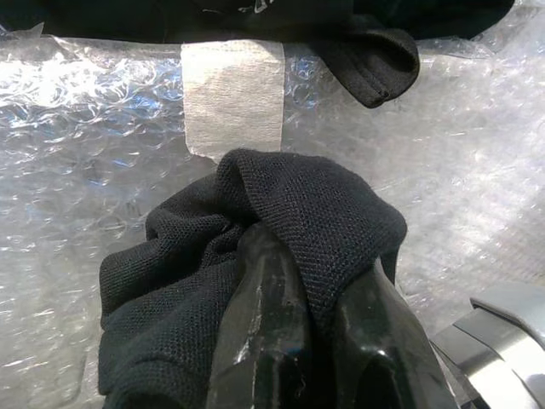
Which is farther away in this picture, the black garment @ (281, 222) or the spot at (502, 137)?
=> the spot at (502, 137)
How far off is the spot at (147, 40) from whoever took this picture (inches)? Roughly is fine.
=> roughly 5 in
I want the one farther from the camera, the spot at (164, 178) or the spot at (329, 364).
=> the spot at (164, 178)
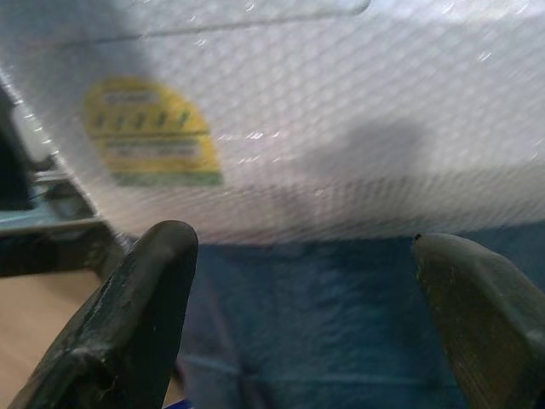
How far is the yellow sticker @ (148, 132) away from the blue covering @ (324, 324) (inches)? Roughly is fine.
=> roughly 9 in
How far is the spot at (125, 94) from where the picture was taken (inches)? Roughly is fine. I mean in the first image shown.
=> roughly 4 in
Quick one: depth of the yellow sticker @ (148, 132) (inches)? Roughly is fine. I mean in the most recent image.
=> roughly 8 in
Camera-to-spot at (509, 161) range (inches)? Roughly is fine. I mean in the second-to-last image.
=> roughly 7 in
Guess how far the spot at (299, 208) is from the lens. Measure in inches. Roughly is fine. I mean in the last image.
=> roughly 10 in
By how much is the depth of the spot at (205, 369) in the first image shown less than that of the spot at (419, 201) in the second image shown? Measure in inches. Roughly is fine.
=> 7 in
